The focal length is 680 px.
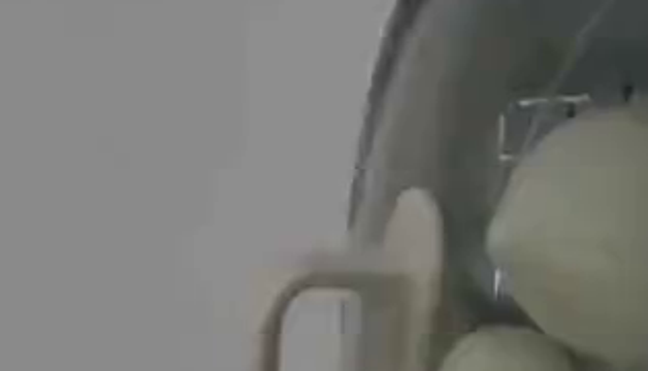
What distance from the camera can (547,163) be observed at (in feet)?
0.715

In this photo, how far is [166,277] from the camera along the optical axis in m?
0.499

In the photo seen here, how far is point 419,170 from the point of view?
0.292 m

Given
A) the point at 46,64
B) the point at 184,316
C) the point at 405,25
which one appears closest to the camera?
the point at 405,25

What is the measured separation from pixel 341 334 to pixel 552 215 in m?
0.343

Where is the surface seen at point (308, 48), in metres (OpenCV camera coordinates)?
(-0.013, -0.097, 0.505)

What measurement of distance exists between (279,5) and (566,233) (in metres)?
0.338

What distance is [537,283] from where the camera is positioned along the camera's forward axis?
0.218m

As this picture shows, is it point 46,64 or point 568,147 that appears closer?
point 568,147

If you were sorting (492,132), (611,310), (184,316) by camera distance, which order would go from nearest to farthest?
(611,310)
(492,132)
(184,316)

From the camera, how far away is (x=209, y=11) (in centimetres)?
48.8

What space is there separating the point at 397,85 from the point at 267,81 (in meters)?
0.248

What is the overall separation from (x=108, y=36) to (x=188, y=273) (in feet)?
0.594

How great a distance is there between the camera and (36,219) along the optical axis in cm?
47.5

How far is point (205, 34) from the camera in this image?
1.604 feet

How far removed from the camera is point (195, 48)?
48.8 cm

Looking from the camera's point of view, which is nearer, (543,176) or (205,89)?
(543,176)

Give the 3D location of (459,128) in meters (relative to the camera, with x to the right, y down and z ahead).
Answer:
(0.051, -0.022, 0.283)

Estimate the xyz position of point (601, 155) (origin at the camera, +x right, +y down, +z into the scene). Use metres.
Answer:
(0.077, -0.008, 0.210)

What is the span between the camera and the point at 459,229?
30.5 centimetres

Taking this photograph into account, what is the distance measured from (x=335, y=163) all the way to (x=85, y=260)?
7.85 inches

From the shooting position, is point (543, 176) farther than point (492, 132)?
No

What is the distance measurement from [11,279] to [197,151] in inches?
6.67
